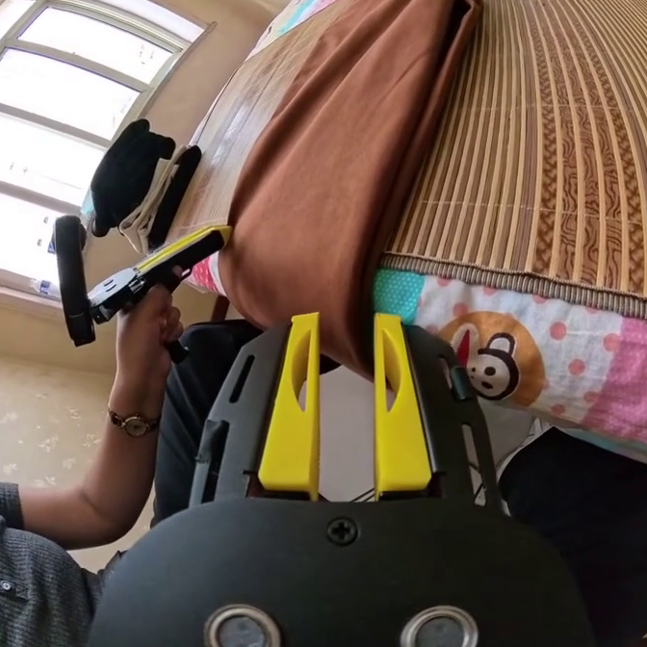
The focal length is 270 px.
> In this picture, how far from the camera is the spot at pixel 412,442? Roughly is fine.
7 centimetres
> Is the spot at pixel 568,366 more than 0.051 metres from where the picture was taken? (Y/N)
Y
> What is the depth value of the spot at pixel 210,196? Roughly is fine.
46 centimetres
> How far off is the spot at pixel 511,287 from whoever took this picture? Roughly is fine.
11 centimetres
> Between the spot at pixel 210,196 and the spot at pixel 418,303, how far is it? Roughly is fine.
47 centimetres
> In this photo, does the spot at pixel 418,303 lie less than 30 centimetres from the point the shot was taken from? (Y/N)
Y
